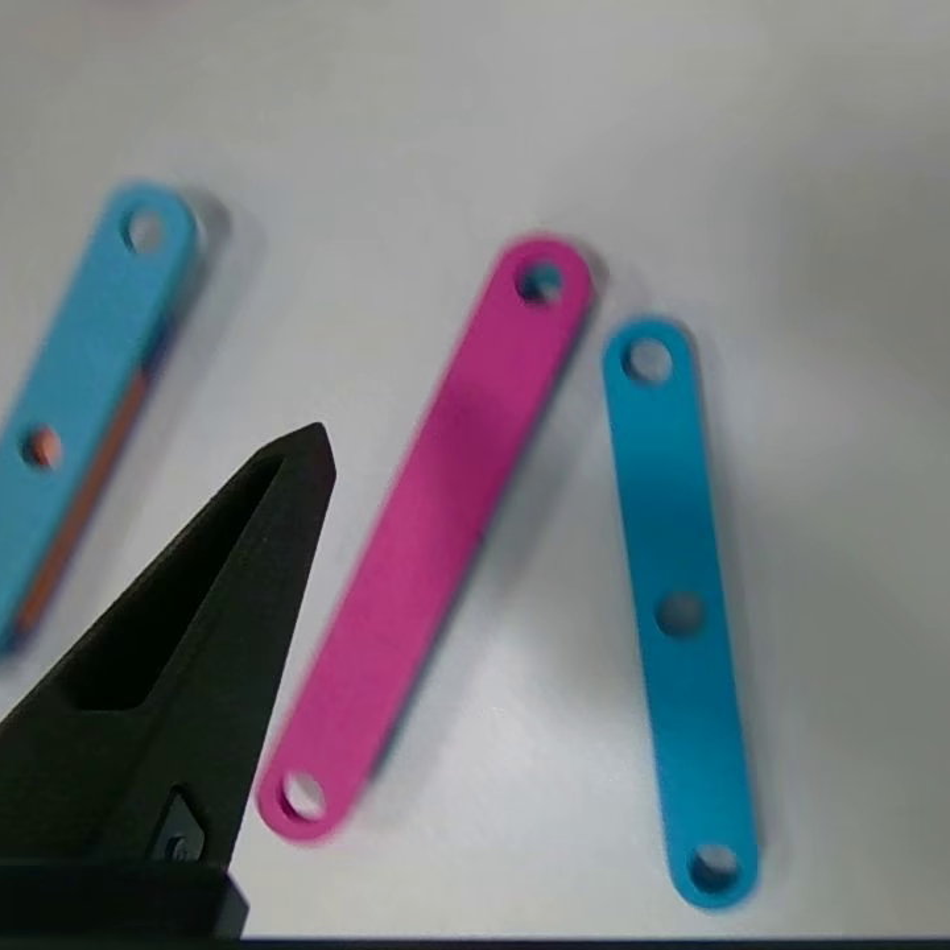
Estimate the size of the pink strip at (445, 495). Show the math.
Physical size ≈ 12.9 cm
Edge pixels: (287, 837), (562, 243)
Size in pixels = sqrt((562 - 287)^2 + (837 - 243)^2) = 655 px
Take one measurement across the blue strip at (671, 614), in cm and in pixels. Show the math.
Physical size ≈ 1.7 cm
Edge pixels: (636, 619), (725, 607)
Size in pixels = sqrt((725 - 636)^2 + (619 - 607)^2) = 90 px
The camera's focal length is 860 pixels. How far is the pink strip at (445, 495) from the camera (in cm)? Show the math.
Distance from the camera = focal length * physical size / size in pixels = 860 * 12.9 / 655 = 16.9 cm
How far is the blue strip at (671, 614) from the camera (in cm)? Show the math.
Distance from the camera = focal length * physical size / size in pixels = 860 * 1.7 / 90 = 16.2 cm
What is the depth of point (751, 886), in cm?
16.5
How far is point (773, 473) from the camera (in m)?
0.172
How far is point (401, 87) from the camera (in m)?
0.181
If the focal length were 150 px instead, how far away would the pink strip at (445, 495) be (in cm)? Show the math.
Distance from the camera = focal length * physical size / size in pixels = 150 * 12.9 / 655 = 3.0 cm
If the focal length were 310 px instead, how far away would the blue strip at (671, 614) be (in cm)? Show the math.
Distance from the camera = focal length * physical size / size in pixels = 310 * 1.7 / 90 = 5.9 cm
